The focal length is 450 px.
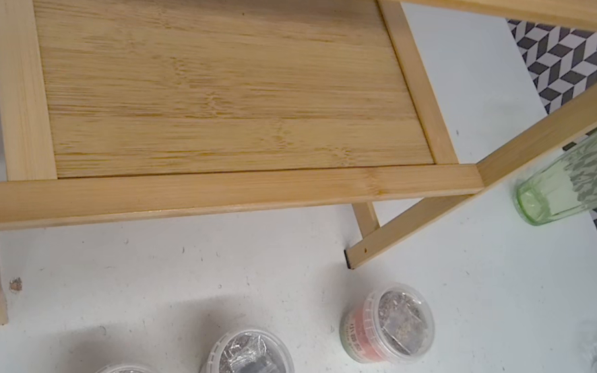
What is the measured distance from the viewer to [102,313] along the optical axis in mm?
351

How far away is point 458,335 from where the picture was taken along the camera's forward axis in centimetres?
53.9

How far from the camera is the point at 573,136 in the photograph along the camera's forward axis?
1.071 feet

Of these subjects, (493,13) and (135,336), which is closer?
(493,13)

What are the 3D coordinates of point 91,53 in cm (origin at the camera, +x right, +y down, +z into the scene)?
(-12.2, -7.3, 25.8)

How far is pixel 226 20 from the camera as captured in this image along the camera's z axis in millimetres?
322

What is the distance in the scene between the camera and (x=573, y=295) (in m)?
0.67

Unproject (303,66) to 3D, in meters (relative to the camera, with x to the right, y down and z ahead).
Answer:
(0.001, -0.078, 0.340)

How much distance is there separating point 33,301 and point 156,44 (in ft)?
0.70

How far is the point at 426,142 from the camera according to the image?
14.54 inches

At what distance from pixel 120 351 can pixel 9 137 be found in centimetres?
20.3

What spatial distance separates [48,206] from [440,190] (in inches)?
10.28

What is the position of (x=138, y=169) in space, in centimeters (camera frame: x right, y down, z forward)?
(-8.8, -0.8, 24.1)

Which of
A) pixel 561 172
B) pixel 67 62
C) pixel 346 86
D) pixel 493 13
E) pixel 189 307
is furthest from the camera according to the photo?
pixel 561 172

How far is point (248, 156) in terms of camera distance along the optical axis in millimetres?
282

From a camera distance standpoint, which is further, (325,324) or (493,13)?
(325,324)

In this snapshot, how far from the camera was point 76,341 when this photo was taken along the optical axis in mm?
331

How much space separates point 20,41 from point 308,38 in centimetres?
19.9

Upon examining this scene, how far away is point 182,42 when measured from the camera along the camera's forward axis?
296 millimetres

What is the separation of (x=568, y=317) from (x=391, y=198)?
1.487 ft

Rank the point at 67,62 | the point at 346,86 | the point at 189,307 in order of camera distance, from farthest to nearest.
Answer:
1. the point at 189,307
2. the point at 346,86
3. the point at 67,62

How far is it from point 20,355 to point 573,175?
0.62m
